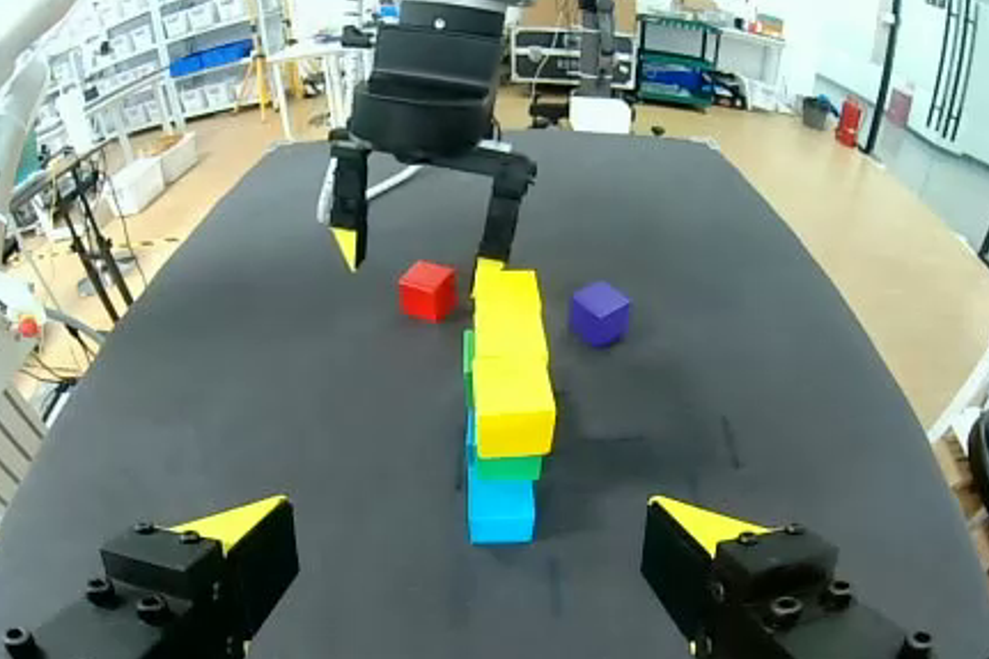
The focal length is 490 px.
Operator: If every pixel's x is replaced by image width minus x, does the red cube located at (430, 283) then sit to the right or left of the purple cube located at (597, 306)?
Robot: Right.
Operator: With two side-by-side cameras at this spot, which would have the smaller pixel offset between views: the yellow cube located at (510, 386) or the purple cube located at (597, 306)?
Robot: The purple cube.
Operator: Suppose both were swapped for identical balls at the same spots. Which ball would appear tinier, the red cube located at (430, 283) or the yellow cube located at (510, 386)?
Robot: The red cube.
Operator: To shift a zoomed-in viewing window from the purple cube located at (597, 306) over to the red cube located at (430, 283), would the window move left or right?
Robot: Left.
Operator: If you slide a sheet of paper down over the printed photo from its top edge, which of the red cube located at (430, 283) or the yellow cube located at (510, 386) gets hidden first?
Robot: The red cube.
